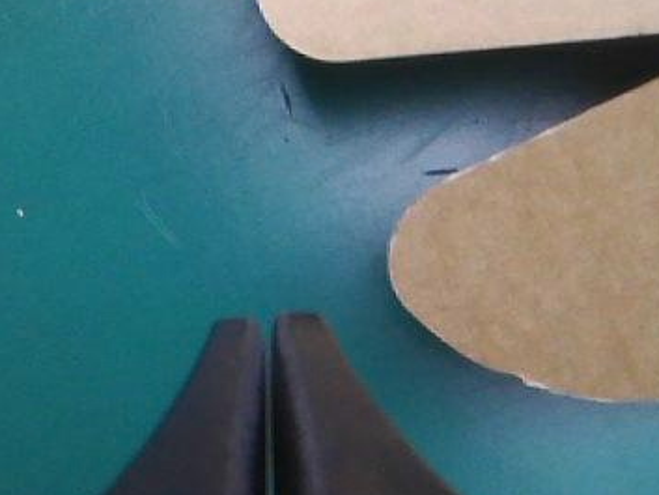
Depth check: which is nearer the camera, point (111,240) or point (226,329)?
point (226,329)
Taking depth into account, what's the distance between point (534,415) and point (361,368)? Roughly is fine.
5 cm
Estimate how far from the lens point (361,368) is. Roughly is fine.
27 cm
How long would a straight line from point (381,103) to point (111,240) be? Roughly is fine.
9 cm
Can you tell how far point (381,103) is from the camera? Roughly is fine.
27 cm
